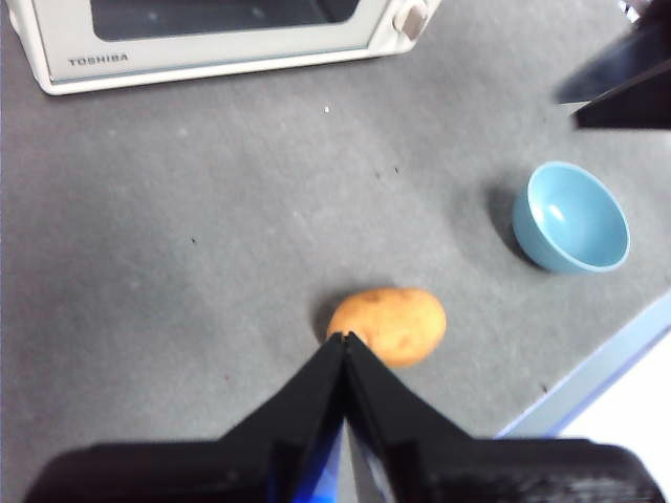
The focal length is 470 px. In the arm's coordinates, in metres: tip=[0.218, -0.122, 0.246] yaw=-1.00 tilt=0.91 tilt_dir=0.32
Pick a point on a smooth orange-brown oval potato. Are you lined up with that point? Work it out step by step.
Smooth orange-brown oval potato: pixel (399, 322)
Going straight down, the gripper lands at: (235, 464)
Gap right in the image ≈ 0.105 m
Gap up in the image ≈ 0.095 m
Image right, in the arm's axes = (cos(yaw), sin(yaw)) = (cos(-1.00), sin(-1.00)) = (0.540, -0.841)
Image up, in the arm's axes = (-sin(yaw), cos(yaw)) = (0.841, 0.540)
Move = gap right · image right + gap up · image up = 0.105 · (0.540, -0.841) + 0.095 · (0.841, 0.540) = (0.137, -0.037) m
New position = tip + move = (0.218, -0.122) + (0.137, -0.037) = (0.355, -0.159) m
Length of the move = √(0.137² + (-0.037)²) = 0.142 m
Lined up (within 0.02 m)? 0.142 ≥ 0.02, so no
